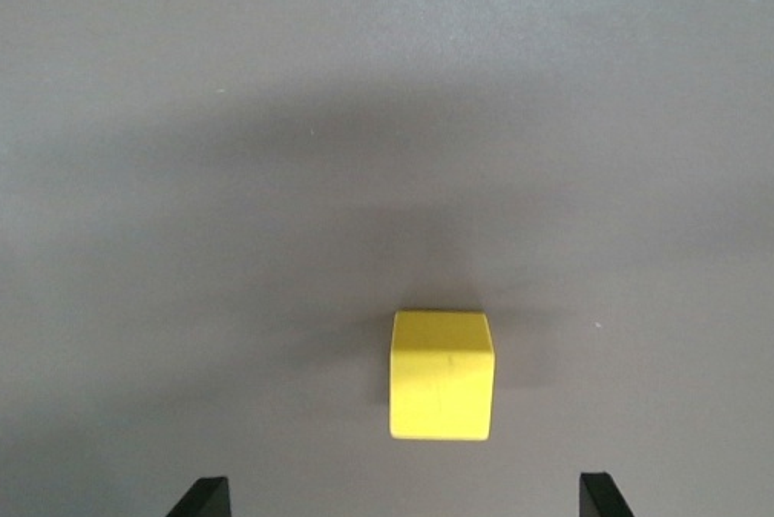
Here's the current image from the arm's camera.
On which side, left or right, of the fingers is the block? -> right
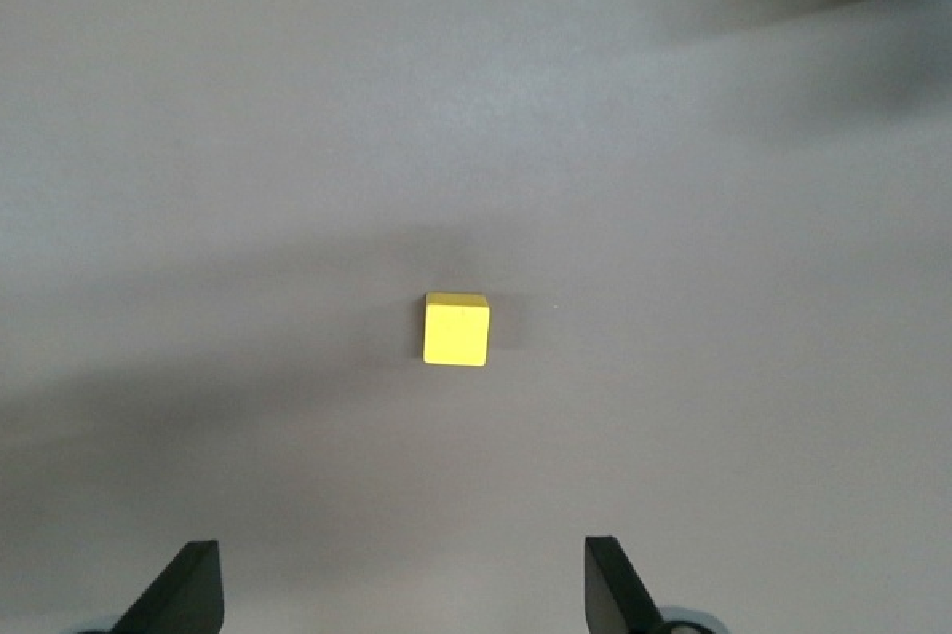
On which side, left or right, of the fingers is the block? -> right
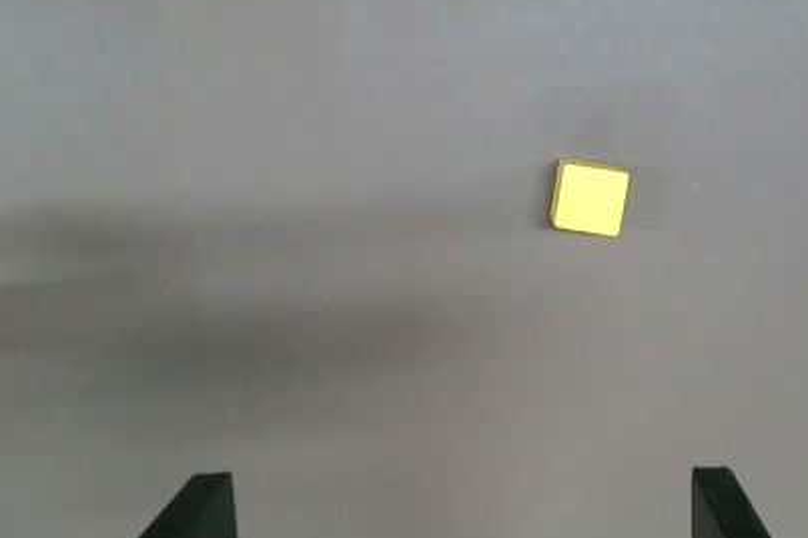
On which side, left or right, of the fingers is the yellow block? -> right
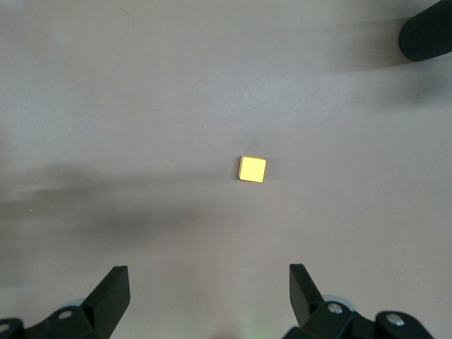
On which side, left or right, of the fingers is the yellow block? -> right
